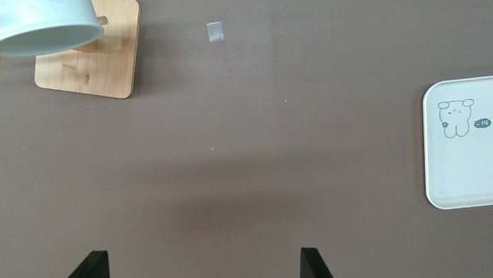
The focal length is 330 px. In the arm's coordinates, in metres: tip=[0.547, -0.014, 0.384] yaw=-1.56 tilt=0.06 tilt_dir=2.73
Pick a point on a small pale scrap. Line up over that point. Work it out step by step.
Small pale scrap: pixel (216, 35)
Spot straight below the gripper: (226, 138)
Error right in the image: about -0.012 m
Error up in the image: about 0.168 m
Image right, in the arm's axes = (cos(yaw), sin(yaw)) = (cos(-1.56), sin(-1.56)) = (0.011, -1.000)
Image up, in the arm's axes = (-sin(yaw), cos(yaw)) = (1.000, 0.011)
Move = error right * image right + error up * image up = -0.012 * (0.011, -1.000) + 0.168 * (1.000, 0.011) = (0.168, 0.014) m
Target = tip + move = (0.547, -0.014) + (0.168, 0.014) = (0.715, 0.000) m
Distance to move = sqrt(0.168^2 + 0.014^2) = 0.169 m
Lined up before moving (within 0.02 m)? 0.169 >= 0.02, so no
